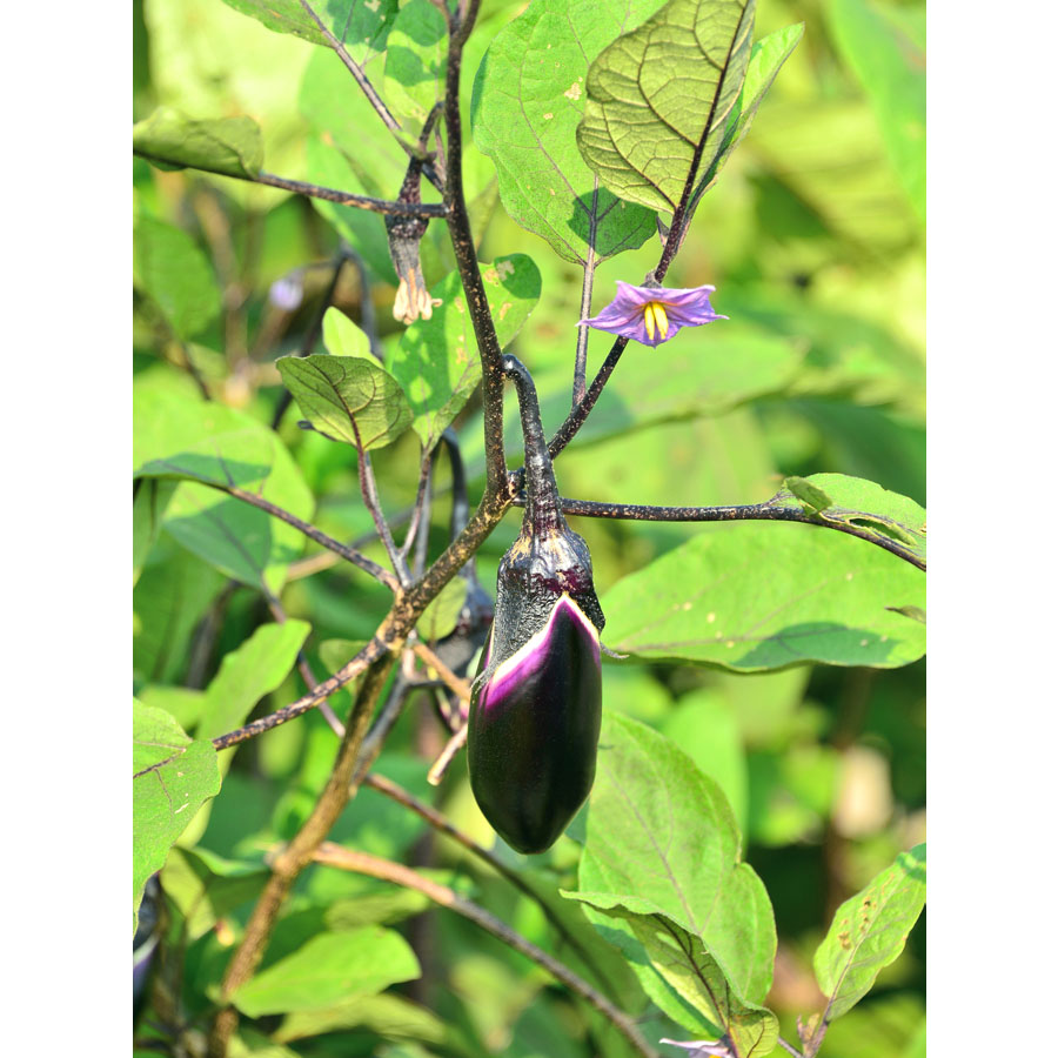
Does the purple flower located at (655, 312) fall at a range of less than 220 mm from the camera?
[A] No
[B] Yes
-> [A] No
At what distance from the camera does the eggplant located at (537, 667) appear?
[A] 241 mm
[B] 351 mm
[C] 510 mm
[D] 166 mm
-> [C] 510 mm
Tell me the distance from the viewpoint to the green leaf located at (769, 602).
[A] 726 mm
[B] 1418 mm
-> [A] 726 mm
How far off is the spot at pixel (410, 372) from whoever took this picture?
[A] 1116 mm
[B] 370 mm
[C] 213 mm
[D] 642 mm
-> [D] 642 mm
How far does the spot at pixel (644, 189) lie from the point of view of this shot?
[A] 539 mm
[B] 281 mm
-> [A] 539 mm
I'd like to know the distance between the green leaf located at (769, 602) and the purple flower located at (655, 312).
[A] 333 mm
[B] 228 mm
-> [B] 228 mm
